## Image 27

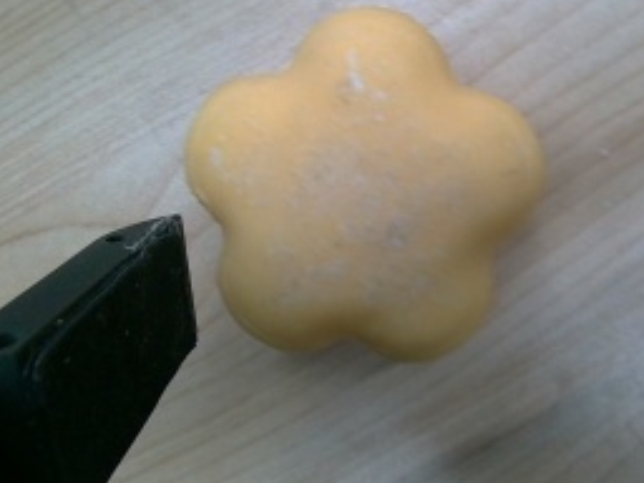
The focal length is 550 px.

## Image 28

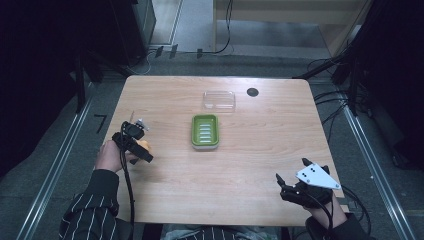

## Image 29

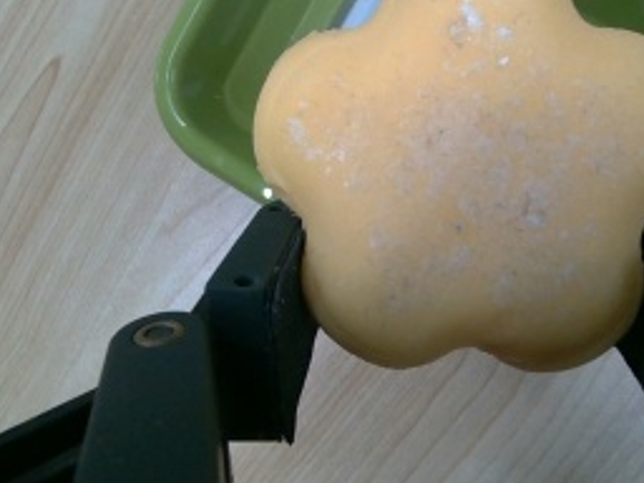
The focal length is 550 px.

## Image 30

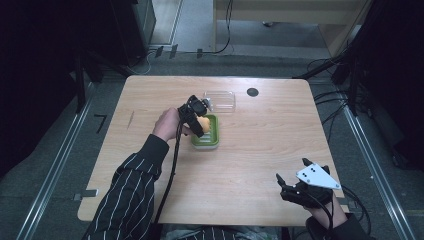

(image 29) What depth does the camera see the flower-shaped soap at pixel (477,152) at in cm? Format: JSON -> {"result_cm": 7}
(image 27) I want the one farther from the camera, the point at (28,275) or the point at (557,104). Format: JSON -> {"result": "point at (28,275)"}
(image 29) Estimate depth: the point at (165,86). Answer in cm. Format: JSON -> {"result_cm": 13}
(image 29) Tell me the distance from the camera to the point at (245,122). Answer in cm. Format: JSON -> {"result_cm": 15}
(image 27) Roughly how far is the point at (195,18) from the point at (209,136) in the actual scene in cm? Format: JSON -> {"result_cm": 4}
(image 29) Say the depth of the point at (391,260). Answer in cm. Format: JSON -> {"result_cm": 8}
